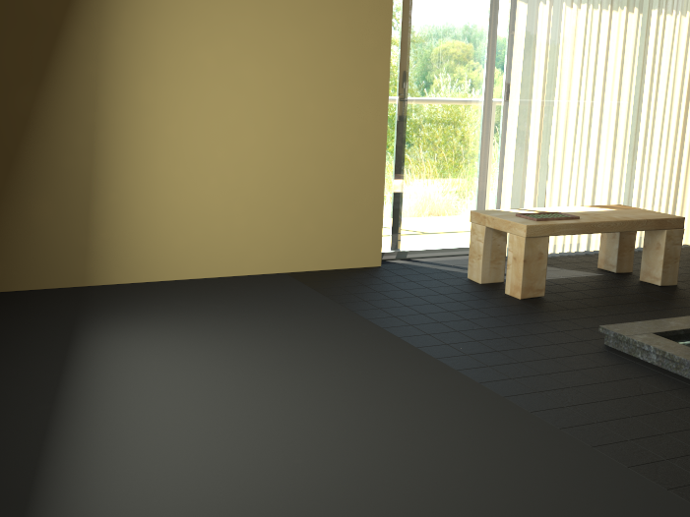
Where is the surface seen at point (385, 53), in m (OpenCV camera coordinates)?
(0.23, -1.19, 5.07)

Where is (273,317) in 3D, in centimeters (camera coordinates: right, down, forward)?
(-34, 28, 413)

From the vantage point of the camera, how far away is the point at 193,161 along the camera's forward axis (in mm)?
4701

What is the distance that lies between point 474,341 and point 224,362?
3.71ft

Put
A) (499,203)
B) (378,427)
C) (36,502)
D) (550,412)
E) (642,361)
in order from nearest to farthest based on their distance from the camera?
(36,502)
(378,427)
(550,412)
(642,361)
(499,203)

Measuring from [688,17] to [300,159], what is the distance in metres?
2.97

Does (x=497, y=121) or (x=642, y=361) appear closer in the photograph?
(x=642, y=361)

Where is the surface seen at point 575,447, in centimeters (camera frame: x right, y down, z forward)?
(73, 60, 280)

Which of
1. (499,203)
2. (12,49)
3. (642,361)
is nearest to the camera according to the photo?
(642,361)

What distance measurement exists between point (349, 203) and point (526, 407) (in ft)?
7.55

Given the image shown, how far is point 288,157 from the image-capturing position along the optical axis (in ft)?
16.2

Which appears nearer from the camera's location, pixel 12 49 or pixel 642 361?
pixel 642 361

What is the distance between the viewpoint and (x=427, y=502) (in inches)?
94.2

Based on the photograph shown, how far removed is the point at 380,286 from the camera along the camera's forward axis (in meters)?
4.83

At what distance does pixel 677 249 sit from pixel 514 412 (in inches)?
97.6

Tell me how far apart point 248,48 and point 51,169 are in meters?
1.23

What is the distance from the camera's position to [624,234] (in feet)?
17.6

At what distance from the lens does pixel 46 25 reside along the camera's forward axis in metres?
4.23

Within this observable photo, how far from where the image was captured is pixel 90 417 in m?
2.86

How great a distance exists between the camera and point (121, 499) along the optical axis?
2327 mm

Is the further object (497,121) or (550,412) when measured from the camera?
(497,121)

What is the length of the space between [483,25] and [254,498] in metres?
3.97

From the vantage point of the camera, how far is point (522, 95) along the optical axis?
18.1 feet
